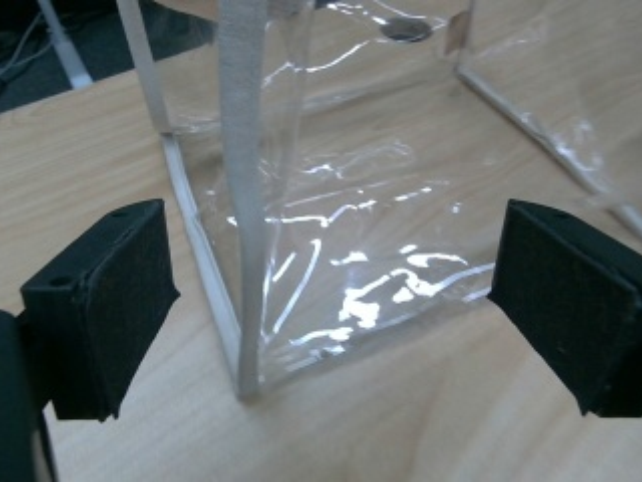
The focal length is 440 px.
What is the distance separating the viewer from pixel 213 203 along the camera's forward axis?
27.6 centimetres

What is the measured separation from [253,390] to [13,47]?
2.024 metres

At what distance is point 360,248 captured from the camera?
0.844ft

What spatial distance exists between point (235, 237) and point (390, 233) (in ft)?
0.304

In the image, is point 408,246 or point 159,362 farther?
point 408,246

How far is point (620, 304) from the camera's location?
7.2cm

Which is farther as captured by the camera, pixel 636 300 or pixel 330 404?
pixel 330 404

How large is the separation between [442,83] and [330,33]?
0.122 metres

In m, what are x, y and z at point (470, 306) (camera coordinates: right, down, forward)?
(0.079, 0.035, 0.234)

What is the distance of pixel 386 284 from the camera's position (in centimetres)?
24.3

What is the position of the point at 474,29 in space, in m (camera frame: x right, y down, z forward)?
(0.143, -0.198, 0.409)

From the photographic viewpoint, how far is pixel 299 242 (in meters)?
0.259

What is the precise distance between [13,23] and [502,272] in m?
2.135

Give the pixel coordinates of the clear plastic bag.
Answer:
[354,229]

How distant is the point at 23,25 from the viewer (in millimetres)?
1655

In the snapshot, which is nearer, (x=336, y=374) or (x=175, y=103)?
(x=336, y=374)

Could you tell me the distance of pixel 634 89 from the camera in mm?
352

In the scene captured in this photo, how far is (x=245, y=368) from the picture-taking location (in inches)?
7.91
